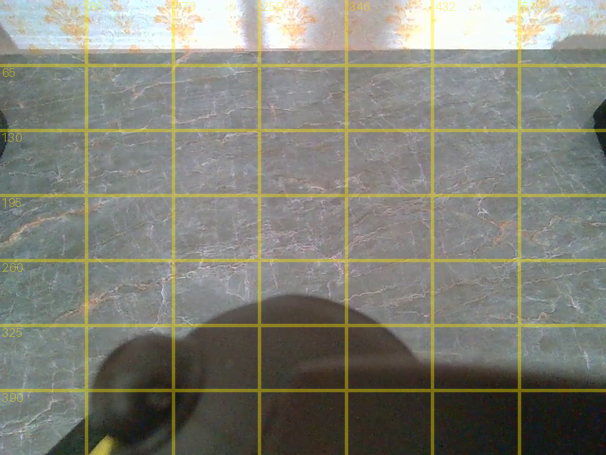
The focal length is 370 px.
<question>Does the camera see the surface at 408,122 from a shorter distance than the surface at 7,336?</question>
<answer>no</answer>
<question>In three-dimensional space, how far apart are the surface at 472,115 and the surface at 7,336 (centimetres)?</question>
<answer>47.9</answer>
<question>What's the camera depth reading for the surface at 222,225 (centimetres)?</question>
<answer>33.7</answer>
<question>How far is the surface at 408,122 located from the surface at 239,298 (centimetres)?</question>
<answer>25.5</answer>
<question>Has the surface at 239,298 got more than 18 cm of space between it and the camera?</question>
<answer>yes</answer>
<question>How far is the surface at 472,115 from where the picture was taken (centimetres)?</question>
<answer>40.0</answer>
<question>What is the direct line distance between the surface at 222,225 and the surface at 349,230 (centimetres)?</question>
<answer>11.6</answer>
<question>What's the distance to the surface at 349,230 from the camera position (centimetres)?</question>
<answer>32.9</answer>
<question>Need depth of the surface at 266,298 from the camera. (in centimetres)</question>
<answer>29.9</answer>
